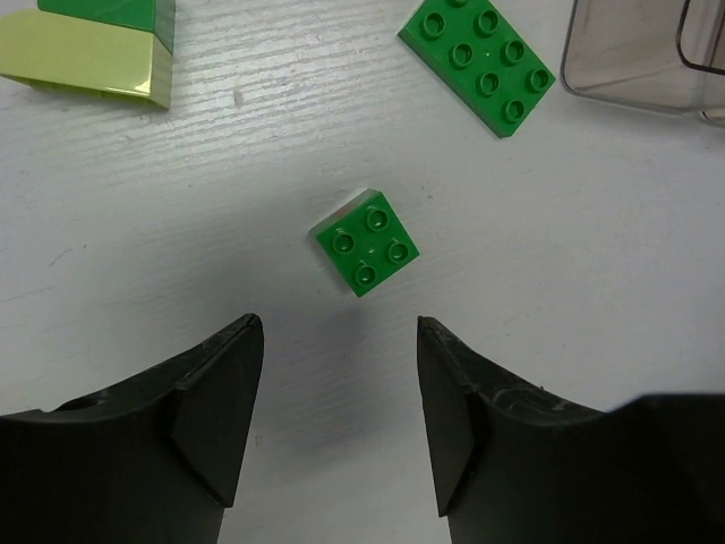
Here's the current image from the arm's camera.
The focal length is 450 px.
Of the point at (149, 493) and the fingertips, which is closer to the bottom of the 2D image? The point at (149, 493).
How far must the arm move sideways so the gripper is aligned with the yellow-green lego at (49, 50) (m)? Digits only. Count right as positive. -0.085
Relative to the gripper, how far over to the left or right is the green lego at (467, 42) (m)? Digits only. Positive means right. 0.049
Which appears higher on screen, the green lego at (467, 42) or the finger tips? The green lego at (467, 42).
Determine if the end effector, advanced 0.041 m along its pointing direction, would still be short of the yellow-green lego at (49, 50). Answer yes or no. Yes.
